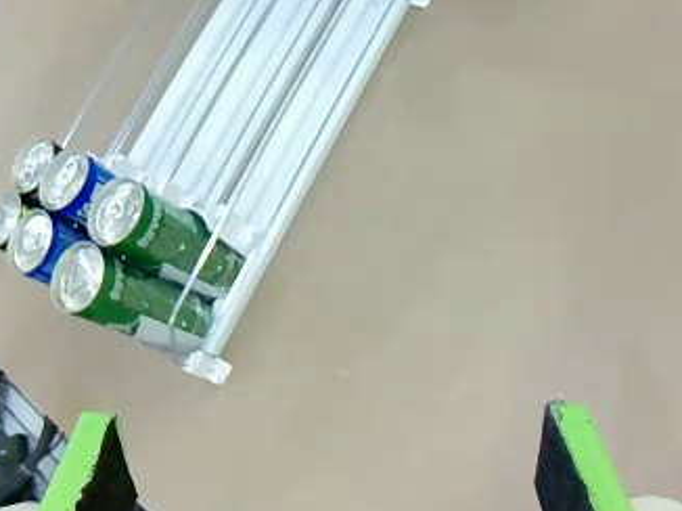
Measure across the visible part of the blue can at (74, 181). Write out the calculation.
Physical size ≈ 5.2 cm
Edge pixels: (54, 215), (91, 156)
Size in the image = √((91 − 54)² + (215 − 156)²) = 70 px
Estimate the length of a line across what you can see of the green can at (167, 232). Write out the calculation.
Physical size ≈ 5.0 cm
Edge pixels: (148, 268), (181, 208)
Size in the image = √((181 − 148)² + (268 − 208)²) = 68 px
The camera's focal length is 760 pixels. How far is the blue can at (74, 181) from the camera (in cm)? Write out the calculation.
Distance from the camera = focal length × physical size / size in the image = 760 × 5.2 / 70 = 56.5 cm
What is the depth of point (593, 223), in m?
0.509
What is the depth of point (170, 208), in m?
0.543
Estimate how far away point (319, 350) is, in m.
0.563
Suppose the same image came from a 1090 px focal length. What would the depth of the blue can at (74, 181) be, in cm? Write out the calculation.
Distance from the camera = focal length × physical size / size in the image = 1090 × 5.2 / 70 = 81.0 cm
